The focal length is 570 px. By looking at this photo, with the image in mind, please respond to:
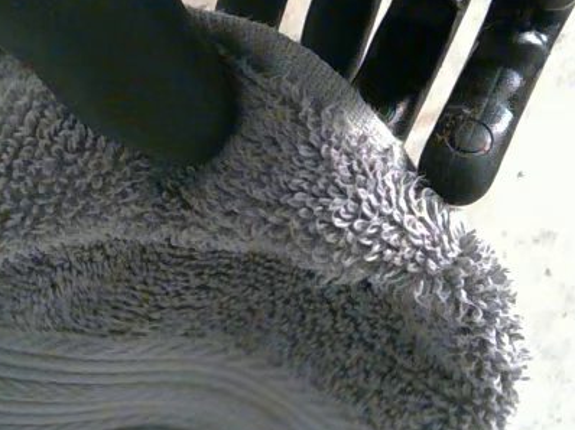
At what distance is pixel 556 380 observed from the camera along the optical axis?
0.665m

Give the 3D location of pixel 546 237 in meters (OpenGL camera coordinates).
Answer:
(0.321, -0.027, -0.708)

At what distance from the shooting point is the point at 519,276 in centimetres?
69.4

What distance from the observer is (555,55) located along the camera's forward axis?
0.773m

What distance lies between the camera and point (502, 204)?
0.716 metres

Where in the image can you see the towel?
(188, 339)

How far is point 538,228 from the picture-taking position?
2.330 feet

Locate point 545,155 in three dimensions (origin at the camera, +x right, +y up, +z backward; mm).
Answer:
(334, 78, -736)

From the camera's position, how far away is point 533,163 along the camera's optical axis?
0.732 meters

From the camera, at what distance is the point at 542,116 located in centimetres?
75.0

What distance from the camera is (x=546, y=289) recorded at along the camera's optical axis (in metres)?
0.692
